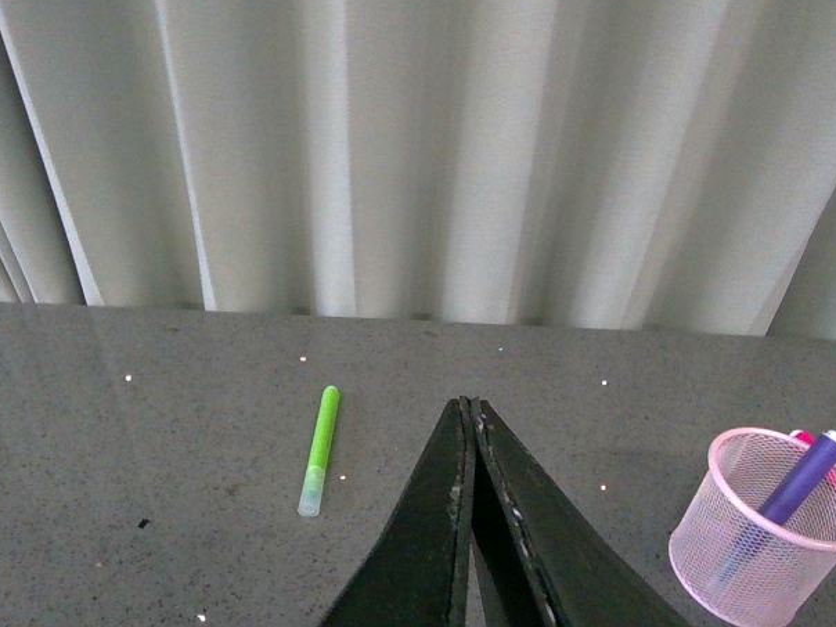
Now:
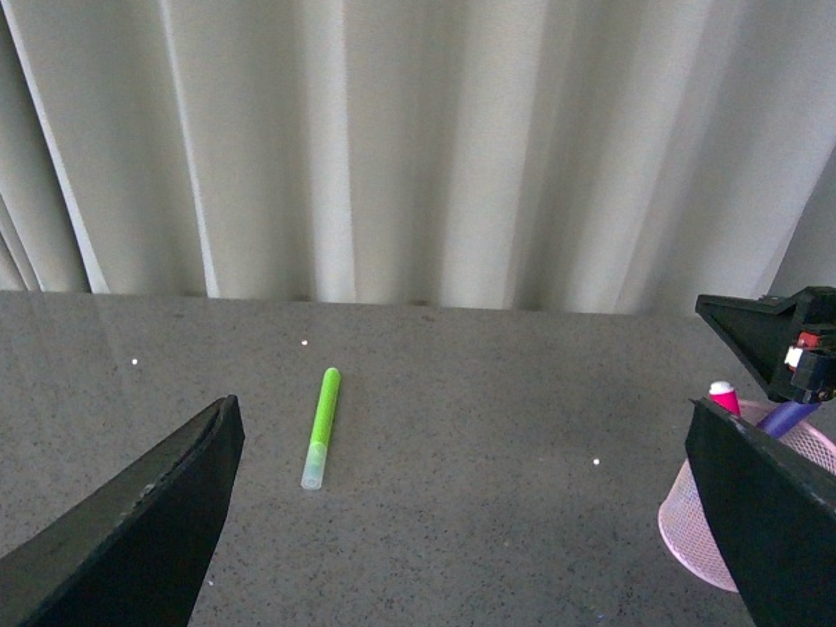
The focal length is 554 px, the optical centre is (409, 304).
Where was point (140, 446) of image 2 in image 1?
[132, 468]
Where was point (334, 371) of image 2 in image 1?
[333, 389]
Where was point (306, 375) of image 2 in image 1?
[304, 393]
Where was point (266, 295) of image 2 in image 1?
[264, 307]
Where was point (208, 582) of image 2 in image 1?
[199, 616]
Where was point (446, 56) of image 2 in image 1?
[450, 65]
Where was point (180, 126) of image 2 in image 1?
[177, 136]
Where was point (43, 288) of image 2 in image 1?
[36, 300]
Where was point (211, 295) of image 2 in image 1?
[208, 308]
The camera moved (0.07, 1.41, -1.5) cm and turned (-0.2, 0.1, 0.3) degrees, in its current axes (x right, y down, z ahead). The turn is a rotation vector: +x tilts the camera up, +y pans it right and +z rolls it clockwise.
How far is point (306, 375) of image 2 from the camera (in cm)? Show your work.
Same point in image 1: (304, 393)
Lens distortion: small
With the camera's turn undone = (304, 393) rotated by (0.2, -0.1, -0.3) degrees = (304, 392)
Parallax in y = 392 − 375 = 17 px
Pixels from centre = 392 − 304 = 88 px
Depth = (focal length × move down − pixels from centre × move ahead) ÷ parallax = (554 × 1.41 − 88 × (-1.5)) ÷ 17 = (781.14 − (-132)) ÷ 17 = 913.14 ÷ 17 = 53.7 cm
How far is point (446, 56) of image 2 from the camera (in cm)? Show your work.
Same point in image 1: (450, 65)
Lens distortion: small
With the camera's turn undone = (450, 65) rotated by (0.2, -0.1, -0.3) degrees = (448, 63)
Parallax in y = 63 − 56 = 7 px, too small to triangulate
Depth ≈ 52.5 cm
